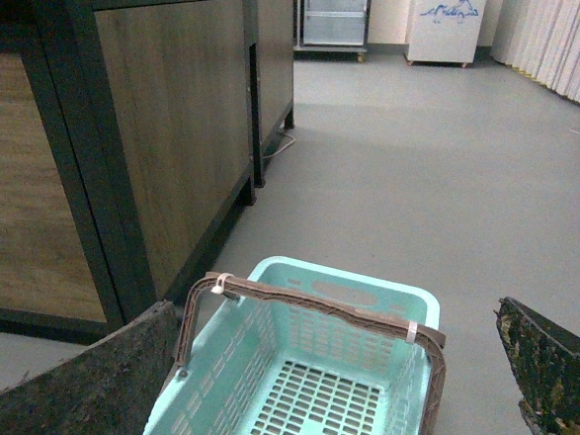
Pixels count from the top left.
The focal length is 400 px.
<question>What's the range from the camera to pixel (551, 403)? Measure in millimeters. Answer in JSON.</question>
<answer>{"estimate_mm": 78}</answer>
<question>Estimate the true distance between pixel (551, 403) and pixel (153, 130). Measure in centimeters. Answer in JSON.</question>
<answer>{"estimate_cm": 58.0}</answer>
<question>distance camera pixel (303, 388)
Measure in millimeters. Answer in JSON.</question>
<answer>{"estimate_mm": 630}</answer>
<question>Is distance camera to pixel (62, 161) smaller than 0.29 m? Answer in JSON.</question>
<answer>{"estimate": false}</answer>
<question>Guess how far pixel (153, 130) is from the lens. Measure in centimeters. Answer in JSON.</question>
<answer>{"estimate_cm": 57.5}</answer>
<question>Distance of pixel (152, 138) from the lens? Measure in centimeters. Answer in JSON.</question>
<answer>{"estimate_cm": 57.3}</answer>
